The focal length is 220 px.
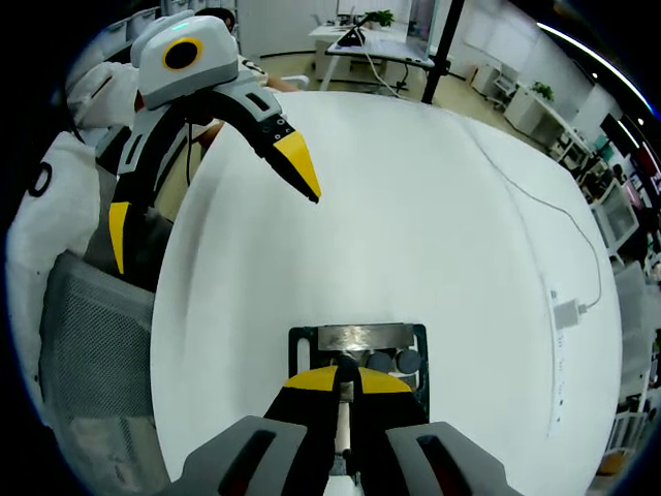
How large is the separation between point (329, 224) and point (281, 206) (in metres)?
0.066

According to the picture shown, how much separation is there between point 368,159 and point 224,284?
0.857 feet

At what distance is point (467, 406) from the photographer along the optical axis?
180 millimetres

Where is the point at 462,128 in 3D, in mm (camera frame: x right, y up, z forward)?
(285, 318, 389)

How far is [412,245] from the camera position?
0.251m

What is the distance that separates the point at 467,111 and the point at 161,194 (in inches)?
132.73

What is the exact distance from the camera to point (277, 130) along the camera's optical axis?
119 millimetres

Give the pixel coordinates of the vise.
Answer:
[356,337]

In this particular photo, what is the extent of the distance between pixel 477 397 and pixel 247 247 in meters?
0.321

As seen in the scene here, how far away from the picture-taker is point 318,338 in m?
0.163

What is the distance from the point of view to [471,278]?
0.791 ft

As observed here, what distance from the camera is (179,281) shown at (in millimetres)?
209

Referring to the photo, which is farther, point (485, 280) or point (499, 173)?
point (499, 173)

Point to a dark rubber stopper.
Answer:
[348,364]

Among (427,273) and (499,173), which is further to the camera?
(499,173)

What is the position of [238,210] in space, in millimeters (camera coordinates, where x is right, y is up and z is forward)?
(-132, 68, 252)

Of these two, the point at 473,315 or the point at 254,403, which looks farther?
the point at 473,315

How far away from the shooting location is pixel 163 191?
105.4cm

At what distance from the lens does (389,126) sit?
13.74 inches
